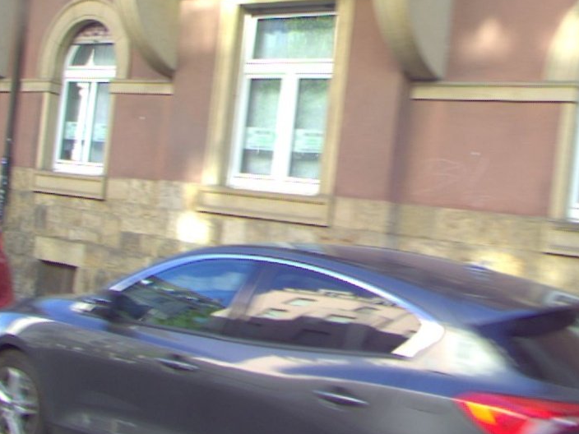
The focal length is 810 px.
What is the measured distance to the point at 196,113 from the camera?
932cm

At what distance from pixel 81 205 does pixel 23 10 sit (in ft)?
9.45

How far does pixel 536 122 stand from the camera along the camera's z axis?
23.3ft

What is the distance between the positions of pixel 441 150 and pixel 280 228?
6.11 ft

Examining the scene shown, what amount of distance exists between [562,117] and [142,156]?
5.25 metres

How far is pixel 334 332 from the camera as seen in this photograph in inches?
149

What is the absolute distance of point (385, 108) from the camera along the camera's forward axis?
780cm

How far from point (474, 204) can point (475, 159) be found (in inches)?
15.8

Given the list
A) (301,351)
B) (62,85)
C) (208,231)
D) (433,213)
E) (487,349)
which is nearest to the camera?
(487,349)

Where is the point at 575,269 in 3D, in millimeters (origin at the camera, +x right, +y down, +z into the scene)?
(2454, 429, 6742)

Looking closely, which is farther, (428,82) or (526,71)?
(428,82)

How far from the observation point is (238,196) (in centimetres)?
876

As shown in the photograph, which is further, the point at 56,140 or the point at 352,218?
the point at 56,140

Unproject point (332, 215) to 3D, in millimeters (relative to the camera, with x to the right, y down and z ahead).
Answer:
(441, -10, 8042)

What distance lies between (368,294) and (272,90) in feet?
19.3

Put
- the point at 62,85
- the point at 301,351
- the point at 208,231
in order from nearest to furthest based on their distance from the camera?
1. the point at 301,351
2. the point at 208,231
3. the point at 62,85

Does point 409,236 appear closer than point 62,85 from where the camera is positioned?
Yes

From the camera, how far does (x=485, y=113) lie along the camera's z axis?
7425mm

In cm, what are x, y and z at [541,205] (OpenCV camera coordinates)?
(224, -9, 702)

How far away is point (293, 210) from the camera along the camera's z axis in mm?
8341

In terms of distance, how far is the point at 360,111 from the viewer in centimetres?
794

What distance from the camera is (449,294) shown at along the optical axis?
3561 millimetres

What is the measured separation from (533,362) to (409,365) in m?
0.53
